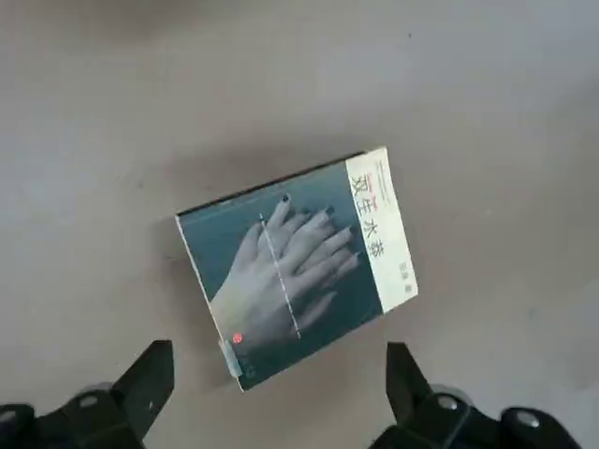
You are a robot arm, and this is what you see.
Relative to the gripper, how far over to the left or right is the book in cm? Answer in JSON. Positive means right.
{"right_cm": 0.5}
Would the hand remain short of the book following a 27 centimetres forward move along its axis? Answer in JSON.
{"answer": false}
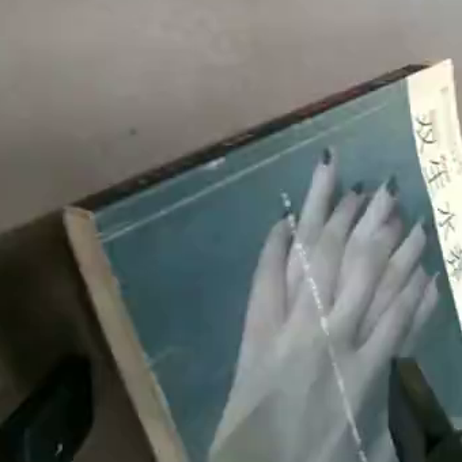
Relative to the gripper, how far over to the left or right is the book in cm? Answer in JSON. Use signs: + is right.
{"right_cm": 0.5}
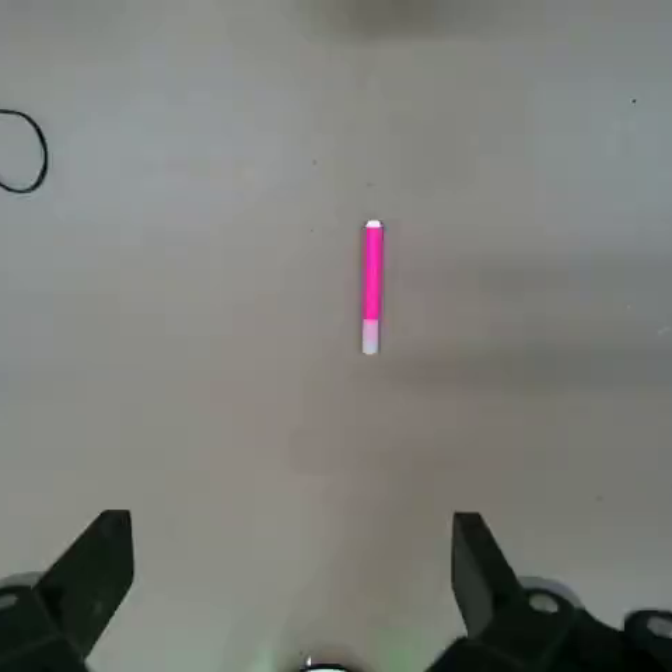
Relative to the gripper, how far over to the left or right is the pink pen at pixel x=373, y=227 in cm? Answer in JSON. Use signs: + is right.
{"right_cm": 4.9}
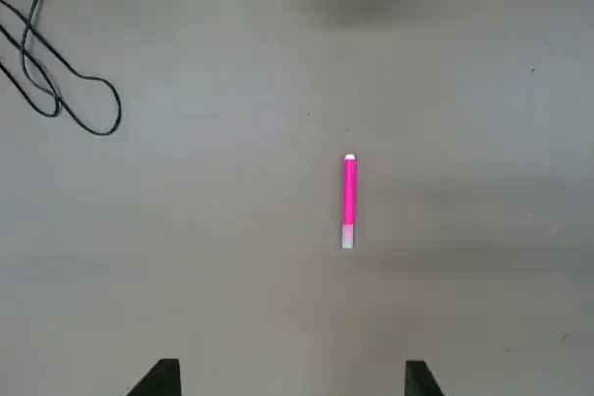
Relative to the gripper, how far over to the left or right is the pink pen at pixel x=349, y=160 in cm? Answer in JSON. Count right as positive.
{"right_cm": 4.9}
